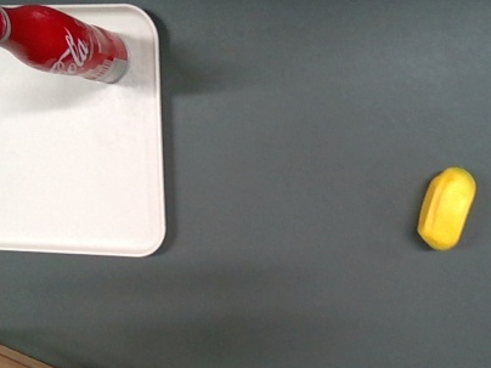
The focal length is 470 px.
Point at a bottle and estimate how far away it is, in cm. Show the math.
Pixel: (50, 40)
Edges: (31, 65), (50, 8)
Size in pixels = √((50 - 31)² + (65 - 8)²) = 60 px
Actual size ≈ 4.9 cm
Distance = focal length × actual size / size in pixels = 470 × 4.9 / 60 = 38.4 cm
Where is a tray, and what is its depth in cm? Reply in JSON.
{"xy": [21, 158], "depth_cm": 52.5}
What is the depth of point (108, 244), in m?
0.54
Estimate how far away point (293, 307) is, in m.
0.53
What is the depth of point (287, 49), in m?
0.47
